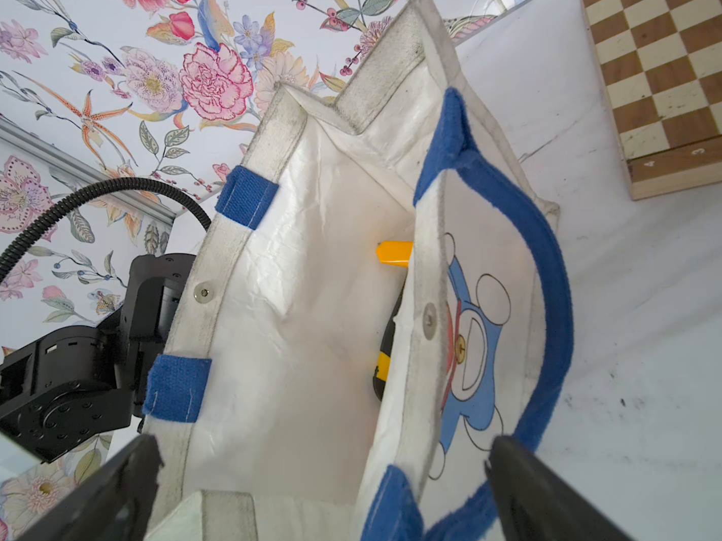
> Is the white cloth pouch @ 308,315 located at the right of the gripper, in this picture? Yes or no?
No
> How far in front of the end effector tip, along its axis, is the white cloth pouch @ 308,315, in cm?
Around 20 cm to go.
